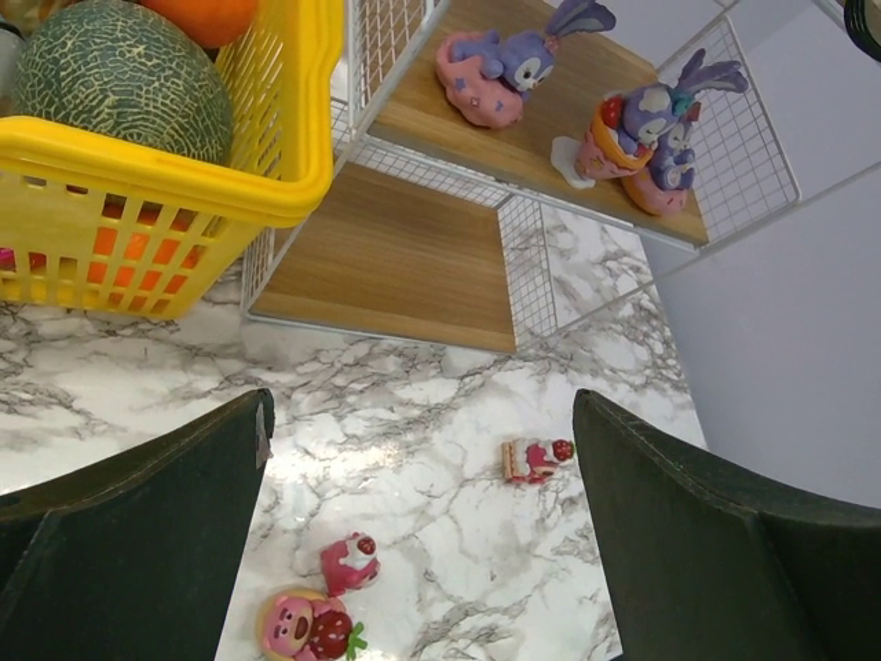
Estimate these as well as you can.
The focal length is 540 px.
The distance between the lens and the pink toy at [350, 565] is 15.2 in.
The span of the pink toy at [350, 565] from edge to edge is 1.4 in.
